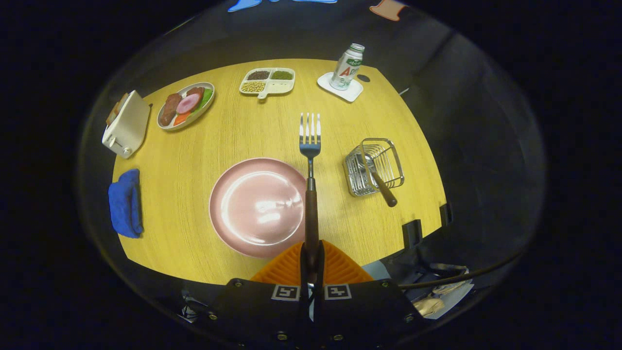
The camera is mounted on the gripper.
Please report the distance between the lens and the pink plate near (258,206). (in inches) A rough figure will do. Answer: ~11 in
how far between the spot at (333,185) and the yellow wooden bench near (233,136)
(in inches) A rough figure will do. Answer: ~10 in
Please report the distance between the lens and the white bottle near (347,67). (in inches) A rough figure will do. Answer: ~13 in
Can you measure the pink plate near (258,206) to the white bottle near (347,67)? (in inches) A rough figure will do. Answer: ~18 in
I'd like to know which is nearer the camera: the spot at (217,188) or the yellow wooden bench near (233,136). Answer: the spot at (217,188)
